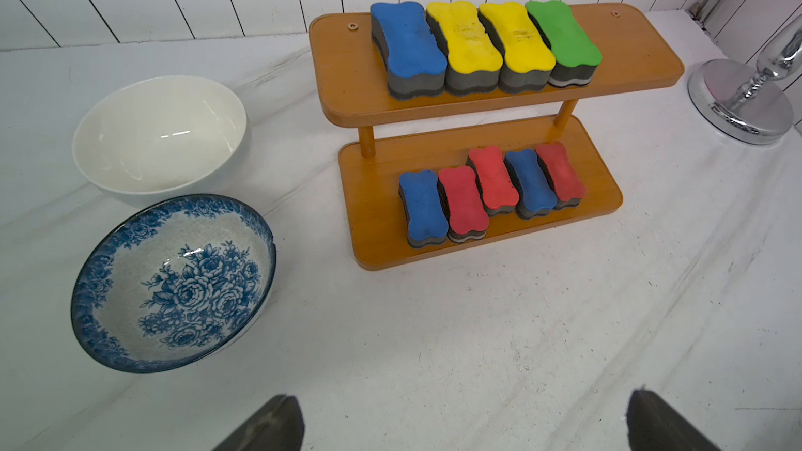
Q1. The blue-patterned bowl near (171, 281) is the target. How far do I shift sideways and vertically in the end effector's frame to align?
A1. Left by 22.0 cm / down by 8.1 cm.

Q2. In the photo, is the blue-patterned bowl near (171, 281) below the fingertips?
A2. No.

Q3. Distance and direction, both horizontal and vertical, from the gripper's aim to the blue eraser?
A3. Left by 2.8 cm / up by 7.8 cm.

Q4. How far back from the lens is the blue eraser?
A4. 22.2 cm.

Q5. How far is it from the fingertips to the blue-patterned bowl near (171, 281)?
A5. 28.1 cm.

